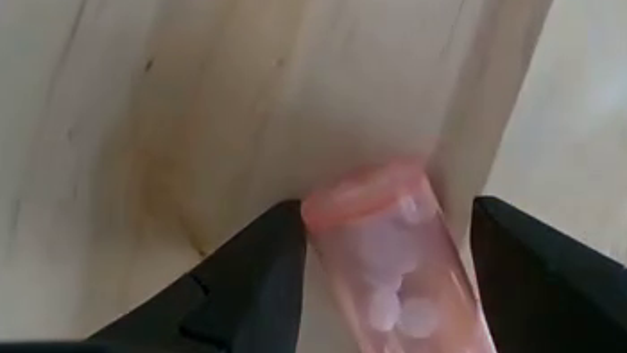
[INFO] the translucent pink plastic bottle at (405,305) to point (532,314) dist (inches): 1.3
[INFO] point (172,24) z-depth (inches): 3.8
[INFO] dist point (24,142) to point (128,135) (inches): 0.7
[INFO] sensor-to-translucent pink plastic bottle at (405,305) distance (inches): 4.3
